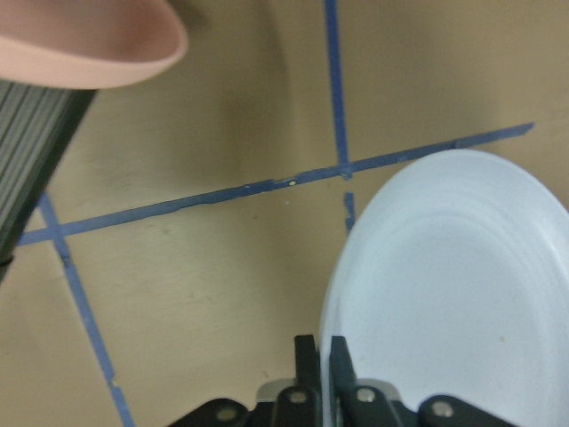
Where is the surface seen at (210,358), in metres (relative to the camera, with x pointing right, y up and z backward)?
(-0.073, -0.136, -0.394)

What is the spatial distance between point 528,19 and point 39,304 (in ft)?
1.553

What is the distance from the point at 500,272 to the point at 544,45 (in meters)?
0.257

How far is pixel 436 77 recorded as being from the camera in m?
0.347

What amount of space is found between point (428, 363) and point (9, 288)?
0.320 m

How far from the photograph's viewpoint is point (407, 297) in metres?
0.191

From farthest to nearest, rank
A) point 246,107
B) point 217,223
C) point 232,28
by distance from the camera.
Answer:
1. point 217,223
2. point 246,107
3. point 232,28

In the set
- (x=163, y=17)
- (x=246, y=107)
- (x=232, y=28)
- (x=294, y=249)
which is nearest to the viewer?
(x=163, y=17)

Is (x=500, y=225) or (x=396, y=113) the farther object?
(x=396, y=113)

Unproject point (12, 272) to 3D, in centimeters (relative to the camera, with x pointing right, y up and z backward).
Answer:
(-21.8, -4.6, -32.7)

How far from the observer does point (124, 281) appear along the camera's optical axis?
1.145ft

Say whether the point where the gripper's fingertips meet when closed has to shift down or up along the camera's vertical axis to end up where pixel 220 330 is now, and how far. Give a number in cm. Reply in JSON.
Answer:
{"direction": "down", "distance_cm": 5.0}

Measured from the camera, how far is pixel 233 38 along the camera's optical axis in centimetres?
30.4

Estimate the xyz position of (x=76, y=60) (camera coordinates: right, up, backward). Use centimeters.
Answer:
(-7.4, 5.4, -14.4)

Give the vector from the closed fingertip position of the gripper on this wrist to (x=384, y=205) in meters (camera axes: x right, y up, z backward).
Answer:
(0.031, 0.062, -0.023)

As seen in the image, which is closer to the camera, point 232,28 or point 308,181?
point 232,28

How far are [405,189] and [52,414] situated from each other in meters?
0.382

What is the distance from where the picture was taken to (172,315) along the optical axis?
14.55 inches

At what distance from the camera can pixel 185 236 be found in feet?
1.140

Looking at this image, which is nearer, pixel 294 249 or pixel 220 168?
pixel 220 168

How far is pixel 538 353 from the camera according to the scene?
0.722 ft

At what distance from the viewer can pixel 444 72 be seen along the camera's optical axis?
1.138ft

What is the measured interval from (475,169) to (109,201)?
26.2 cm

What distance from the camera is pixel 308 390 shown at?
0.118 meters

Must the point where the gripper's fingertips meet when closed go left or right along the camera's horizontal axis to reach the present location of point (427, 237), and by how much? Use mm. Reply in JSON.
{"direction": "right", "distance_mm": 53}

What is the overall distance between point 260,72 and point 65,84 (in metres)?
0.184

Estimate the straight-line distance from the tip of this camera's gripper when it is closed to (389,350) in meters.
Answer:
0.045
